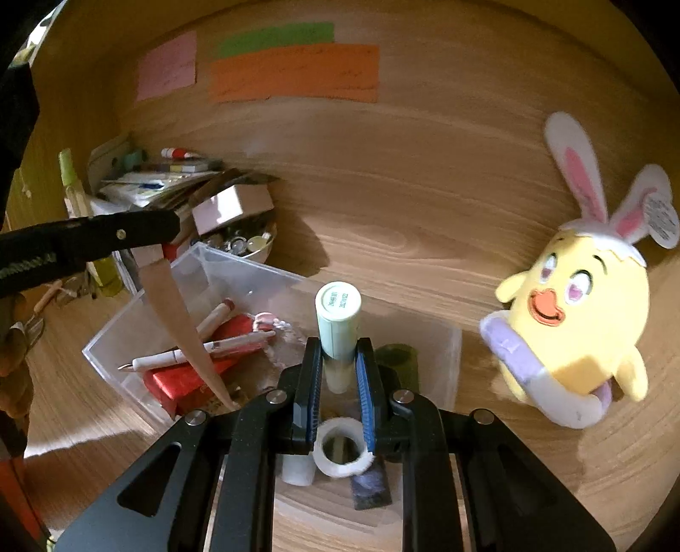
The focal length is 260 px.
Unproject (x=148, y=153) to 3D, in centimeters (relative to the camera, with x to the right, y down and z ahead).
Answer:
(-31.8, -22.0, 32.4)

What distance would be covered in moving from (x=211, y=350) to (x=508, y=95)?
1.168 ft

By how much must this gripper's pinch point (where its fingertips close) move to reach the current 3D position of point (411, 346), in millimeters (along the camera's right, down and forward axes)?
(62, 17, 79)

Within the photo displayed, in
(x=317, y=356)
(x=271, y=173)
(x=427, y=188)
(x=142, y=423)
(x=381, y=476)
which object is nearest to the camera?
(x=317, y=356)

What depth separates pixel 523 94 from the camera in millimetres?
150

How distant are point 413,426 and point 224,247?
270mm

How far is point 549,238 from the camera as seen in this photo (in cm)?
22.4

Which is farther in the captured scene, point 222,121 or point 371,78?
point 222,121

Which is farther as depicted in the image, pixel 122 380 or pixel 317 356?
pixel 122 380

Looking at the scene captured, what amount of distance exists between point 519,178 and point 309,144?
22.8 cm

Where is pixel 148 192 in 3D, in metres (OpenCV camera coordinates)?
(-0.202, -0.097, 0.219)

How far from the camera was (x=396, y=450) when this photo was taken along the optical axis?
0.216 feet

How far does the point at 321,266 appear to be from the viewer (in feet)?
1.165

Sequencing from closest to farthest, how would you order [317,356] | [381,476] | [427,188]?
[317,356]
[381,476]
[427,188]

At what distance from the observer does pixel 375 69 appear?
0.189 metres

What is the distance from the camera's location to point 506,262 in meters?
0.264

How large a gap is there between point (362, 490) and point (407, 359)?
10.7 cm

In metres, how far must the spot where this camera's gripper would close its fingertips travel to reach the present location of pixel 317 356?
0.026

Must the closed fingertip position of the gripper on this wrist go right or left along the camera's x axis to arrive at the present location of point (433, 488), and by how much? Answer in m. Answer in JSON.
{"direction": "right", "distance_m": 0.021}

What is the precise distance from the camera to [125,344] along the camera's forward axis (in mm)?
170

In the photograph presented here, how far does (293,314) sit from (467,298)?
0.724 feet

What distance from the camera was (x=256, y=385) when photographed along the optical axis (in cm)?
21.6

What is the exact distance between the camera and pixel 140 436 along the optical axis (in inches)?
6.13

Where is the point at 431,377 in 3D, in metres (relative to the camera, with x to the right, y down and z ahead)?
(0.077, 0.076, 0.191)

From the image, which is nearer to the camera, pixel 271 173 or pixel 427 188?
pixel 427 188

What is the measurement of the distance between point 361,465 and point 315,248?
0.269 meters

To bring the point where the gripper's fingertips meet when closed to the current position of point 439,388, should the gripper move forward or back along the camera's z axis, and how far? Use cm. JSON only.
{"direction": "forward", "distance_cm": 3.8}
